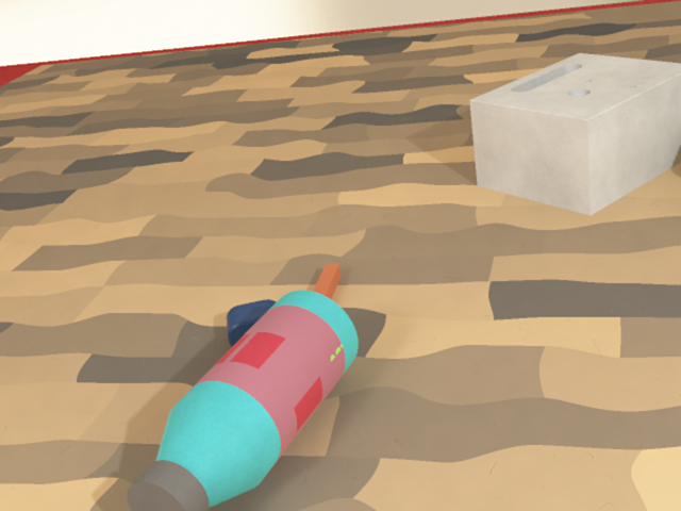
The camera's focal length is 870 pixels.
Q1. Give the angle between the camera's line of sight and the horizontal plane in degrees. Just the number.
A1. 26

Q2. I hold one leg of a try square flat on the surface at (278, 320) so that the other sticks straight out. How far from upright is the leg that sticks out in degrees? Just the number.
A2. 0

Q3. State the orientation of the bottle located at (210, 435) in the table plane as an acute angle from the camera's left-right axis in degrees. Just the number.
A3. 64

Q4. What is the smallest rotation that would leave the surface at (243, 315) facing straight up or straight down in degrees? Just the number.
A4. 1

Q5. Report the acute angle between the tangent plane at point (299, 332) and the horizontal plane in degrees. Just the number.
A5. 31

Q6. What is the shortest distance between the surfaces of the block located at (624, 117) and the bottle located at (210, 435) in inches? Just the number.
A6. 8.5

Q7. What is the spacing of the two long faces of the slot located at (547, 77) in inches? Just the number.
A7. 0.6

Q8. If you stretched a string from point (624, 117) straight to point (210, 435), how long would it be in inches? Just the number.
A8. 14.2

